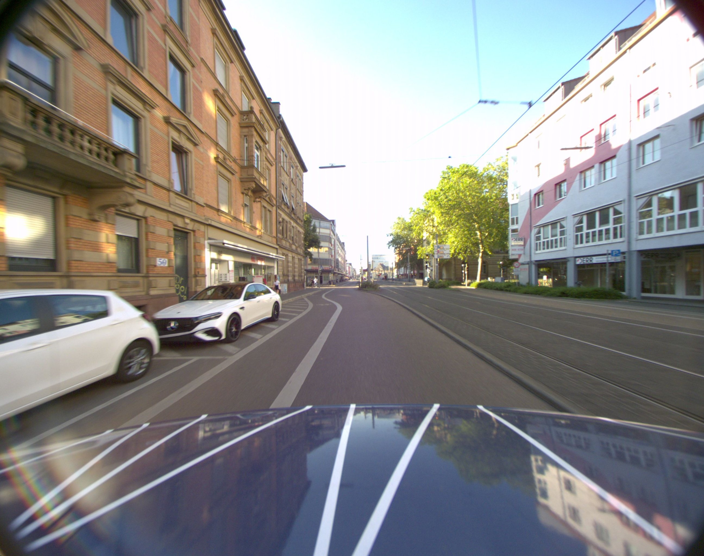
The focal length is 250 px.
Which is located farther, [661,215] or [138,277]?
[661,215]

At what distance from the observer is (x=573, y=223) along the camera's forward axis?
772 inches

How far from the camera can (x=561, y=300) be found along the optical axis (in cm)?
1769

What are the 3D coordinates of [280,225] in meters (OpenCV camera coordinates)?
(-7.20, -5.43, 24.31)

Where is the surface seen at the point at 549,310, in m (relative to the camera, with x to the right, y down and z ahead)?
(8.83, 1.33, 11.13)

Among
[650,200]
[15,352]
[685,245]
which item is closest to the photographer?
[15,352]

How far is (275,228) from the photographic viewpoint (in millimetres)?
22930

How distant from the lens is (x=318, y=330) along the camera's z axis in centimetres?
798

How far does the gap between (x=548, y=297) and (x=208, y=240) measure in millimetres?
23641

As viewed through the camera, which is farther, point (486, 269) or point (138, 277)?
point (486, 269)

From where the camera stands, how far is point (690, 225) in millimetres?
12884

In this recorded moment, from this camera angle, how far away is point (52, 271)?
21.4 ft

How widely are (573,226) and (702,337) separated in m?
16.7

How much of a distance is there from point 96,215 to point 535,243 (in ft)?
98.8

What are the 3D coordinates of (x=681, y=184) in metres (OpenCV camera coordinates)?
(17.15, -5.04, 12.91)

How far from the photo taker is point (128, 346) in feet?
12.4

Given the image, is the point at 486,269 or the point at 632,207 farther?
the point at 486,269

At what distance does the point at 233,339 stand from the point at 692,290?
84.4 ft

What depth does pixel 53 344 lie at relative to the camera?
291cm

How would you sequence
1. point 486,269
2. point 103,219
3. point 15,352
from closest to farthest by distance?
point 15,352, point 103,219, point 486,269

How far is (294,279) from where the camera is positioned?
97.8 ft

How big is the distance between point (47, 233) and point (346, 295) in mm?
17748

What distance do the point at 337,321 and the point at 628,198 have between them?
20.0 meters
